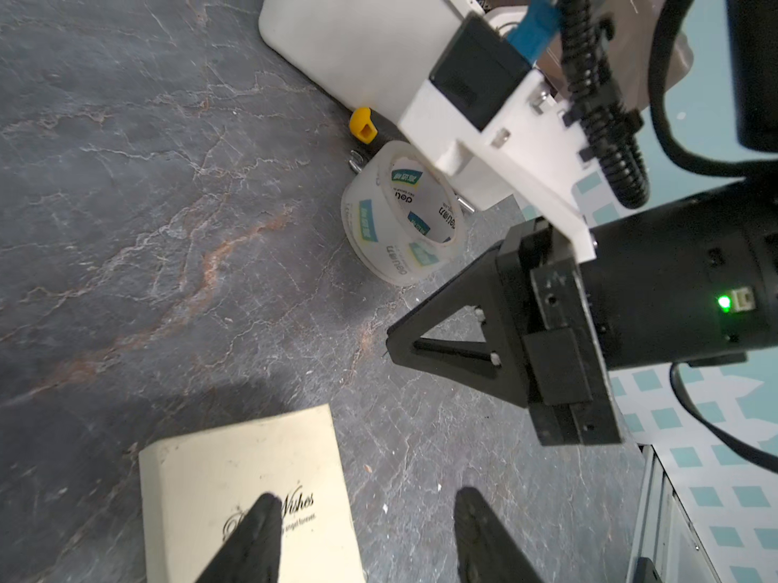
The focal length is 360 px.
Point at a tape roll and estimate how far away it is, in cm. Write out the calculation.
Pixel: (406, 230)
Edge pixels: (357, 175), (447, 261)
Size in pixels = sqrt((447 - 357)^2 + (261 - 175)^2) = 124 px
True size ≈ 9.6 cm
Distance from the camera = focal length * true size / size in pixels = 360 * 9.6 / 124 = 27.9 cm
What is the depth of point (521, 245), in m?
0.15
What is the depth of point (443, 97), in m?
0.14
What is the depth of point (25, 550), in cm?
12.5
